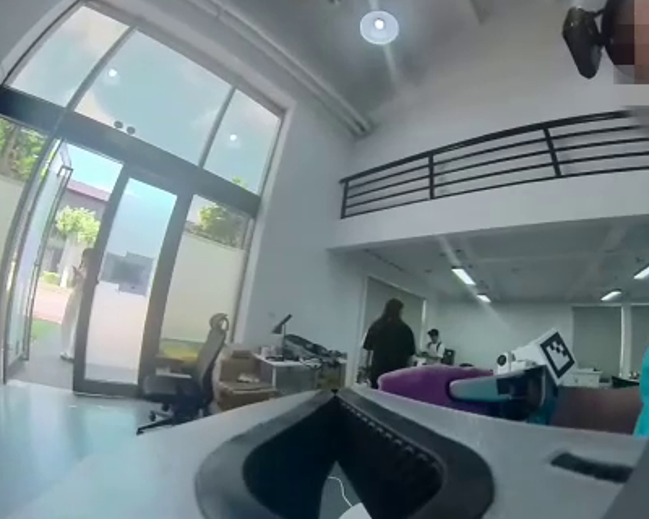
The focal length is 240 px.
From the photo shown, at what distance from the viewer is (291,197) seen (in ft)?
11.298

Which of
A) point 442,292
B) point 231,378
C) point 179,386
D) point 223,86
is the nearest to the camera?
point 179,386

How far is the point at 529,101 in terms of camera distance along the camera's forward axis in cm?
219.0

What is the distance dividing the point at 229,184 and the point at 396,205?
87.70 inches

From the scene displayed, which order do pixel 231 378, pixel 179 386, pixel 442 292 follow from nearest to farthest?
pixel 179 386 < pixel 231 378 < pixel 442 292

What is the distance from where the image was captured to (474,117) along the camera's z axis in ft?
8.892

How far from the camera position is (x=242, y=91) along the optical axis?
10.604 ft

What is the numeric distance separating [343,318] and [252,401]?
221.6cm

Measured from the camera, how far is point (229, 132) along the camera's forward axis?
3.115 metres

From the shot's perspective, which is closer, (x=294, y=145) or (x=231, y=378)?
(x=231, y=378)

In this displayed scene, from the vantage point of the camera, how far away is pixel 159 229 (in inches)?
96.00

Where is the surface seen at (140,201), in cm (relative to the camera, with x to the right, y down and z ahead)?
(-201.6, -64.7, 230.3)

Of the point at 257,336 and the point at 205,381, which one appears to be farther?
the point at 257,336

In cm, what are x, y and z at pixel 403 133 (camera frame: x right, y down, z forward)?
(123.4, -200.7, 355.4)

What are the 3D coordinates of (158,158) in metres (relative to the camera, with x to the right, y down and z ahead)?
(-1.913, -1.183, 2.418)

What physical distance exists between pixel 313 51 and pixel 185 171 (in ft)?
9.091

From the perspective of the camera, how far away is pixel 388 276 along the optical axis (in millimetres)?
5043

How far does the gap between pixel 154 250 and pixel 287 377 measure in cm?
217.0

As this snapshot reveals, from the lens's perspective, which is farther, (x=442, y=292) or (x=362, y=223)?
(x=442, y=292)

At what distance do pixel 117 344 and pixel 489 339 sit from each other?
7.138m

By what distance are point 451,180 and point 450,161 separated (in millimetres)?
287

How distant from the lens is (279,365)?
234.2cm

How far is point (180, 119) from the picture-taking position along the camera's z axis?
103.62 inches
